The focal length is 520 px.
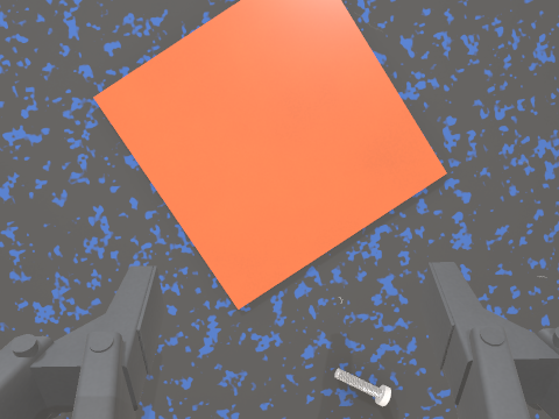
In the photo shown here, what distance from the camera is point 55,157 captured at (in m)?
0.194

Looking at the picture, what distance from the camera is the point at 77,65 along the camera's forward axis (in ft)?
0.627

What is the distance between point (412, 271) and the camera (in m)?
0.203

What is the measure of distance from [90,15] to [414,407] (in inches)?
7.64

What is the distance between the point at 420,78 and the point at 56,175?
141mm

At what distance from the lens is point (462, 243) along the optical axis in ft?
0.664

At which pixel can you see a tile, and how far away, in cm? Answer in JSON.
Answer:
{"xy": [270, 137], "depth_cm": 19.4}

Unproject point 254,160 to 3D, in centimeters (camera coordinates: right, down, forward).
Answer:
(-0.9, -1.8, 19.4)

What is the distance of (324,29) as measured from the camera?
0.191 meters

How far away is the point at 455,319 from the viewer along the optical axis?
11.1cm

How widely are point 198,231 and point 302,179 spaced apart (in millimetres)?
43

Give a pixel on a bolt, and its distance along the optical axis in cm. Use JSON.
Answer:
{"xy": [363, 385], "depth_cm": 20.1}

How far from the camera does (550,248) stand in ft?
0.670

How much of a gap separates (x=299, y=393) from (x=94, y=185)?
11.3 cm

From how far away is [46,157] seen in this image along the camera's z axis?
0.194 metres

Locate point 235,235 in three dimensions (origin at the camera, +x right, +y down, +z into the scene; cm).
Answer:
(-1.6, 1.0, 19.7)
